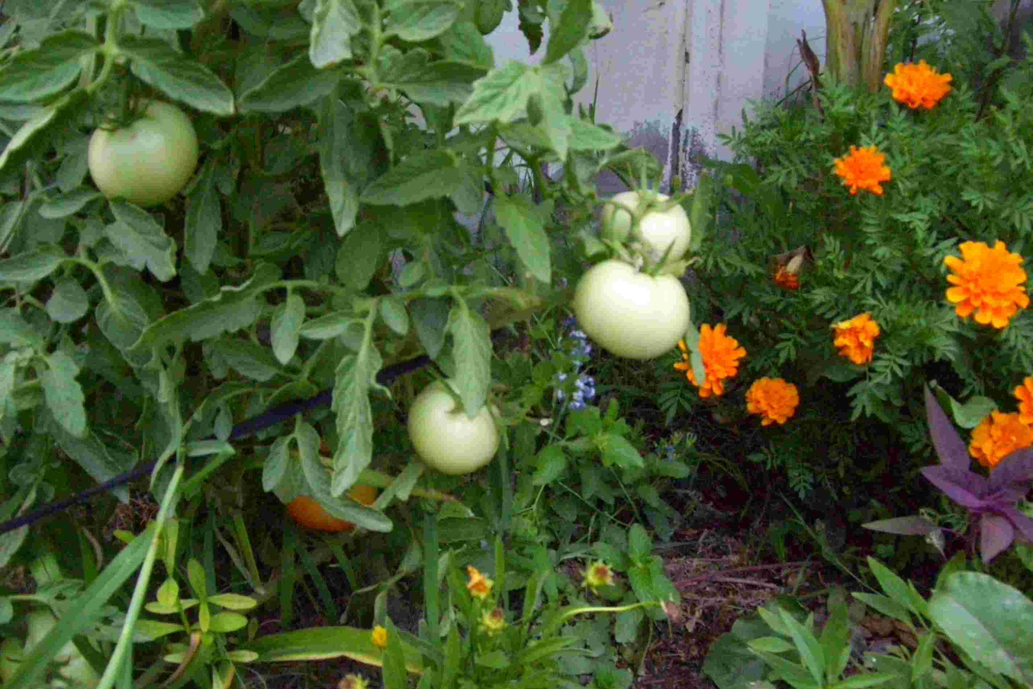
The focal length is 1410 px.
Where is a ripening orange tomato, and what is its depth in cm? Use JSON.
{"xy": [322, 516], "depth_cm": 91.8}
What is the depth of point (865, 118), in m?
1.177
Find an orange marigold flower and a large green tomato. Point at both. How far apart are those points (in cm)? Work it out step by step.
Orange marigold flower: at (713, 360), depth ≈ 116.4 cm
Large green tomato: at (631, 310), depth ≈ 73.6 cm
Gap across the image ≈ 10.7 cm
Depth gap = 116.4 - 73.6 = 42.8 cm
Straight-line distance = √(gap across the image² + depth gap²) = √(10.7² + 42.8²) = 44.1 cm
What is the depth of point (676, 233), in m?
0.759
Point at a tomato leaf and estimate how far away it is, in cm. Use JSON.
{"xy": [202, 218], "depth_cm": 78.4}
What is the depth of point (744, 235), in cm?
124.8
